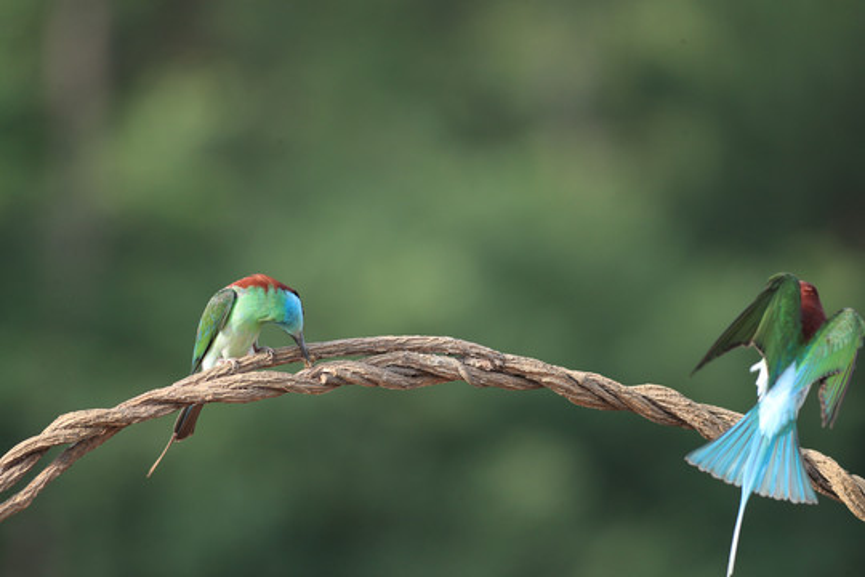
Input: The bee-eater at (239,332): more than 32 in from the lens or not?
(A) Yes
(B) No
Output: A
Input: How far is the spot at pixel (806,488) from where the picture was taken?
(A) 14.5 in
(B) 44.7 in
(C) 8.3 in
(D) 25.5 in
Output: B
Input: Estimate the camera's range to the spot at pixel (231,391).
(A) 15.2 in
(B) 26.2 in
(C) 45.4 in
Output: C
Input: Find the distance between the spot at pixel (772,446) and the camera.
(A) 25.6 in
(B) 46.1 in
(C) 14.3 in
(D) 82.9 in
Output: B
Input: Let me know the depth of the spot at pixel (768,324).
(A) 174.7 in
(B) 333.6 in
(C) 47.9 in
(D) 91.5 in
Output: C
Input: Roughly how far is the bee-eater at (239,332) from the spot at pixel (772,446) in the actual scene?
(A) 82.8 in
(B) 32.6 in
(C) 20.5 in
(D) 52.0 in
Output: C
